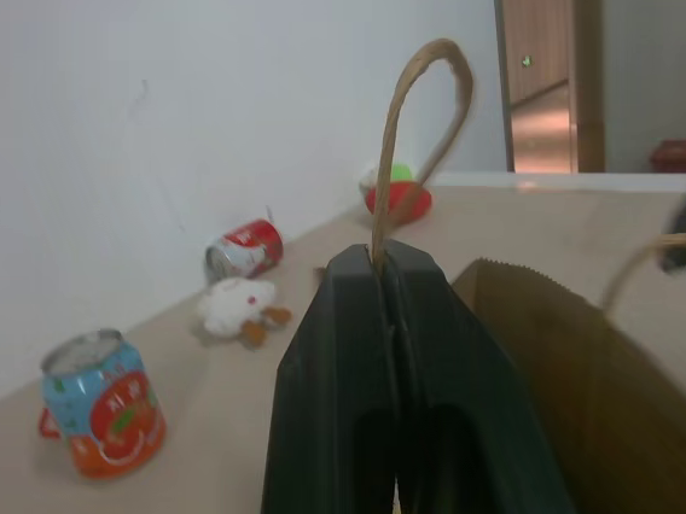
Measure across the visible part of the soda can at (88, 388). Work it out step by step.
Actual size ≈ 10.7 cm
Opposite edges: (70, 339), (121, 475)
Size in the image = √((121 − 70)² + (475 − 339)²) = 145 px
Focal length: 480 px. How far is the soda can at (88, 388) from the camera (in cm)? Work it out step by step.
Distance = focal length × actual size / size in the image = 480 × 10.7 / 145 = 35.4 cm
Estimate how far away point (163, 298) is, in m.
0.59
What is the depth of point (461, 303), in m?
0.07
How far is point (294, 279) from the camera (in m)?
0.61
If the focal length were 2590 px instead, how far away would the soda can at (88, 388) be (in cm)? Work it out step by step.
Distance = focal length × actual size / size in the image = 2590 × 10.7 / 145 = 191.1 cm
